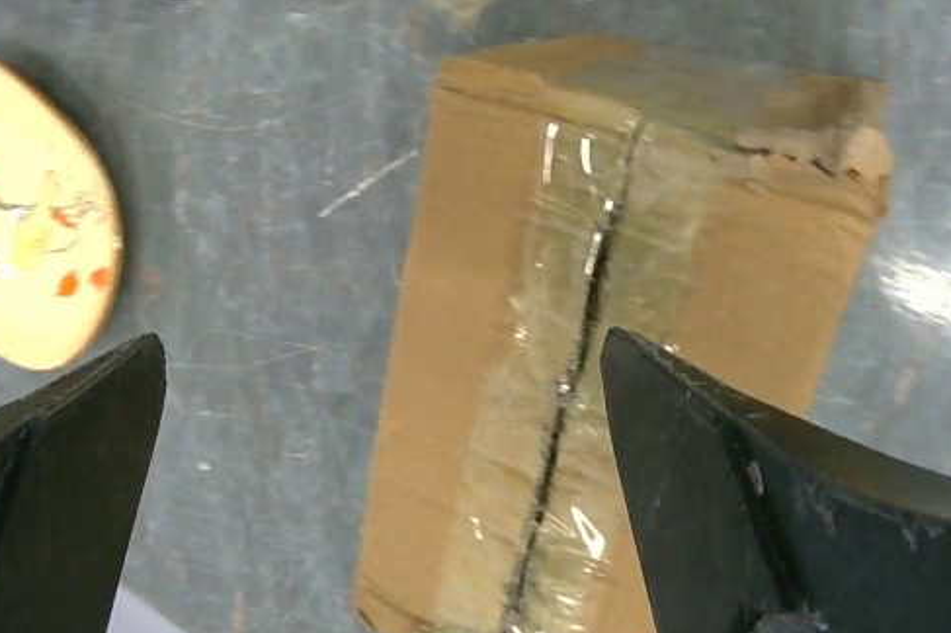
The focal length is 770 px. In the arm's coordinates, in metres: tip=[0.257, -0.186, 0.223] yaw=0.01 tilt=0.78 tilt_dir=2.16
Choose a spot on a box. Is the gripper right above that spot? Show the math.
Box: pixel (688, 200)
Going straight down, the gripper lands at: (513, 260)
Offset right in the image ≈ 0.044 m
Offset up in the image ≈ 0.021 m
Image right, in the arm's axes = (cos(yaw), sin(yaw)) = (cos(0.01), sin(0.01)) = (1.000, 0.010)
Image up, in the arm's axes = (-sin(yaw), cos(yaw)) = (-0.010, 1.000)
Move = offset right · image right + offset up · image up = 0.044 · (1.000, 0.010) + 0.021 · (-0.010, 1.000) = (0.044, 0.021) m
New position = tip + move = (0.257, -0.186) + (0.044, 0.021) = (0.301, -0.165) m
Distance to move = √(0.044² + 0.021²) = 0.049 m
Lined up (within 0.02 m)? 0.049 ≥ 0.02, so no
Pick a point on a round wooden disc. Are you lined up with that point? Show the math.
Round wooden disc: pixel (2, 188)
Going straight down, the gripper lands at: (513, 260)
Offset right in the image ≈ -0.396 m
Offset up in the image ≈ -0.027 m (measured in the arm's xy plane; from this camera angle, the point appears above the landing spot)
Image right, in the arm's axes = (cos(yaw), sin(yaw)) = (cos(0.01), sin(0.01)) = (1.000, 0.010)
Image up, in the arm's axes = (-sin(yaw), cos(yaw)) = (-0.010, 1.000)
Move = offset right · image right + offset up · image up = -0.396 · (1.000, 0.010) + (-0.027) · (-0.010, 1.000) = (-0.396, -0.031) m
New position = tip + move = (0.257, -0.186) + (-0.396, -0.031) = (-0.139, -0.217) m
Distance to move = √((-0.396)² + (-0.031)²) = 0.397 m
Lined up (within 0.02 m)? 0.397 ≥ 0.02, so no
